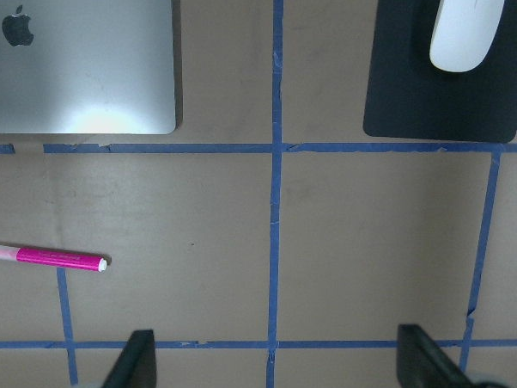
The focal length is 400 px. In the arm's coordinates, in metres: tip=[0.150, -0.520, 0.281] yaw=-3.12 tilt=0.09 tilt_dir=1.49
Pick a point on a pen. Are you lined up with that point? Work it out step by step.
Pen: pixel (45, 256)
Going straight down, the gripper lands at: (257, 197)
Error right in the picture ≈ -0.239 m
Error up in the picture ≈ -0.061 m
Picture right, in the arm's axes = (cos(yaw), sin(yaw)) = (cos(-3.12), sin(-3.12)) = (-1.000, -0.022)
Picture up, in the arm's axes = (-sin(yaw), cos(yaw)) = (0.022, -1.000)
Move = error right × picture right + error up × picture up = -0.239 × (-1.000, -0.022) + (-0.061) × (0.022, -1.000) = (0.238, 0.066) m
Goal = tip + move = (0.150, -0.520) + (0.238, 0.066) = (0.388, -0.454) m
Length of the move = √(0.238² + 0.066²) = 0.247 m
Lined up (within 0.02 m)? 0.247 ≥ 0.02, so no
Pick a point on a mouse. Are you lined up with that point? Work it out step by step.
Mouse: pixel (469, 29)
Going straight down, the gripper lands at: (257, 197)
Error right in the picture ≈ 0.209 m
Error up in the picture ≈ 0.169 m
Picture right, in the arm's axes = (cos(yaw), sin(yaw)) = (cos(-3.12), sin(-3.12)) = (-1.000, -0.022)
Picture up, in the arm's axes = (-sin(yaw), cos(yaw)) = (0.022, -1.000)
Move = error right × picture right + error up × picture up = 0.209 × (-1.000, -0.022) + 0.169 × (0.022, -1.000) = (-0.205, -0.174) m
Goal = tip + move = (0.150, -0.520) + (-0.205, -0.174) = (-0.055, -0.694) m
Length of the move = √((-0.205)² + (-0.174)²) = 0.269 m
Lined up (within 0.02 m)? 0.269 ≥ 0.02, so no
